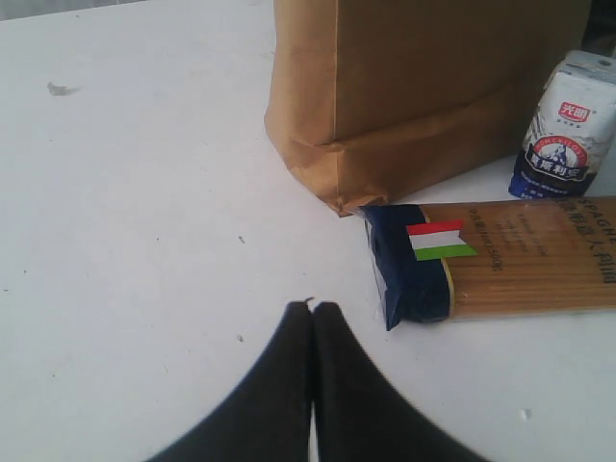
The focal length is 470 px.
camera-to-pixel (379, 93) distance: 283 mm.
pixel of the spaghetti packet: (500, 256)
pixel (427, 372) camera range: 255 mm.
